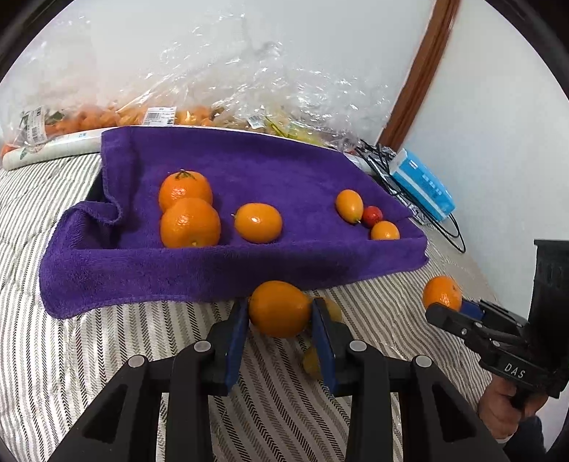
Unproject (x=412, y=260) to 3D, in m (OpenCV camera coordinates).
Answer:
(0.150, 0.031, 0.228)

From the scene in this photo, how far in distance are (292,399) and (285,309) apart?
5.7 centimetres

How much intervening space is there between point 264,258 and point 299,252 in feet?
0.078

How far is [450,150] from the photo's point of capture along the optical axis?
18.85 inches

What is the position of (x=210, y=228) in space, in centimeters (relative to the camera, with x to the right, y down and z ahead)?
(-4.7, -0.2, 13.7)

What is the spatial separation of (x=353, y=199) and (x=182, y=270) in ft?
0.646

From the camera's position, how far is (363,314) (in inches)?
6.55

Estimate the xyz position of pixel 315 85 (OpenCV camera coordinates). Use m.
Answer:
(0.061, -0.284, 0.366)

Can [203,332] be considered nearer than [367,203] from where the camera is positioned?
Yes

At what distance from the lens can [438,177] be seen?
528 millimetres

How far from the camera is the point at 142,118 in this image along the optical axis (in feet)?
0.862

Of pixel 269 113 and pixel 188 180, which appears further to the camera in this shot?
pixel 269 113

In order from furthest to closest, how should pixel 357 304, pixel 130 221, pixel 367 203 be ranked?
pixel 367 203 → pixel 357 304 → pixel 130 221

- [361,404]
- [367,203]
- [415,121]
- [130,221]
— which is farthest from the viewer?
[415,121]

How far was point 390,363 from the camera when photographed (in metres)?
0.067

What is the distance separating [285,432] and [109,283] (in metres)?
0.127

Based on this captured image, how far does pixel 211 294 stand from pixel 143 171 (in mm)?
163

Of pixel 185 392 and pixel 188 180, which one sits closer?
pixel 185 392

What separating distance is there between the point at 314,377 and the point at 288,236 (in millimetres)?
119

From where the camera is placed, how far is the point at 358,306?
0.172 metres

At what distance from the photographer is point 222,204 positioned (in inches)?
7.92

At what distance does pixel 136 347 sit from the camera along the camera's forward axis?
0.093 metres

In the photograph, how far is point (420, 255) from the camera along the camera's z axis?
0.767ft
